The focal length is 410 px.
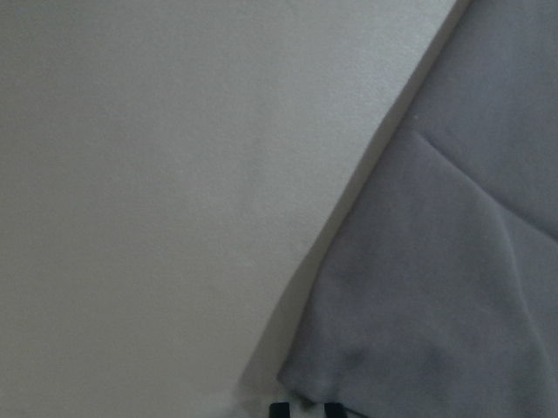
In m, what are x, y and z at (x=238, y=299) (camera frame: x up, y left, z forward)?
(-0.034, 0.016, 0.156)

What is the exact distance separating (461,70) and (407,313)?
0.11 meters

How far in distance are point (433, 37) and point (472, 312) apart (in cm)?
12.3

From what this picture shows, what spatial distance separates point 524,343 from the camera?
184mm

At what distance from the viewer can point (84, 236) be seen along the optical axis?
0.14m

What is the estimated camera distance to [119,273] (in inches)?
5.63

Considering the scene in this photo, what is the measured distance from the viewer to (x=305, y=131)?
162 millimetres

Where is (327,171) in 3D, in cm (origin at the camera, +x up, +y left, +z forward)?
(1.6, -2.0, 16.6)

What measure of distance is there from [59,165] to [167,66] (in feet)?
0.17

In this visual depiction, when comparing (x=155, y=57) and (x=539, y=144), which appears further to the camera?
(x=539, y=144)

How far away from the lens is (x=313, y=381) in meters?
0.16

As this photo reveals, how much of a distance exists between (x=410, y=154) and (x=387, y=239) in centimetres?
3.8

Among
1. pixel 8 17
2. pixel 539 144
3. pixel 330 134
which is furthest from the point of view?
pixel 539 144

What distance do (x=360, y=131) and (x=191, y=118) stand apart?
6.9 centimetres

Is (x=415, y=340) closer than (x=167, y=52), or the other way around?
(x=167, y=52)

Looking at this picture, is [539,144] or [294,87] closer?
[294,87]

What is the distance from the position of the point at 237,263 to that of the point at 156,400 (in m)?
0.06

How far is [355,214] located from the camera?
169mm

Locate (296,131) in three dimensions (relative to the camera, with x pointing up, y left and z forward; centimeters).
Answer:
(3.2, -0.7, 16.1)

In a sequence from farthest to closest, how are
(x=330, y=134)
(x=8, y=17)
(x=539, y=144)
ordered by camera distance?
(x=539, y=144)
(x=330, y=134)
(x=8, y=17)

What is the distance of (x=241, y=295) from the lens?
15.7 cm

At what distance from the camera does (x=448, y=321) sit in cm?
17.6

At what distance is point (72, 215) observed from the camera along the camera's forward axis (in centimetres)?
13.8
